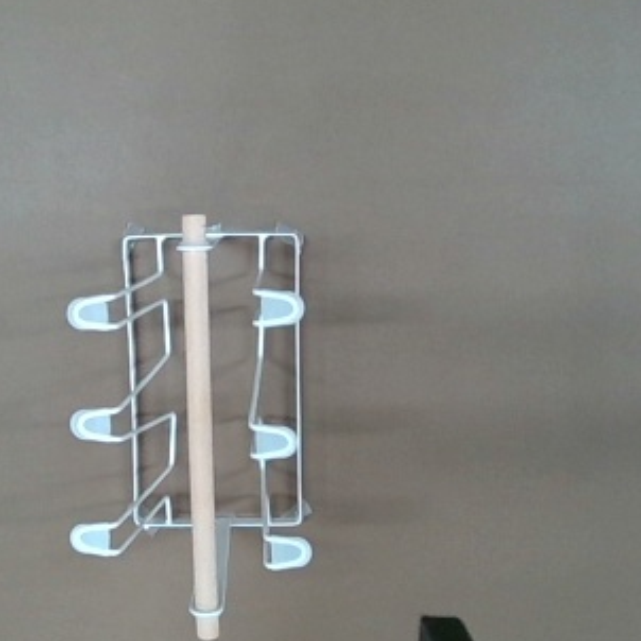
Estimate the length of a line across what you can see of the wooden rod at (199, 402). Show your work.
Real size ~ 24.9 cm
Edge pixels: (194, 215), (206, 639)
Apparent size = sqrt((206 - 194)**2 + (639 - 215)**2) = 424 px
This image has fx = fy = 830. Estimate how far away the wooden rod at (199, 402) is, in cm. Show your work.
Distance = focal length * real size / apparent size = 830 * 24.9 / 424 = 48.7 cm
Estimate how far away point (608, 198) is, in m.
0.612
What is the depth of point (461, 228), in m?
0.620
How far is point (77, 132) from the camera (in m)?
0.621
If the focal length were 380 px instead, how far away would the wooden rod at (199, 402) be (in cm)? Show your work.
Distance = focal length * real size / apparent size = 380 * 24.9 / 424 = 22.3 cm
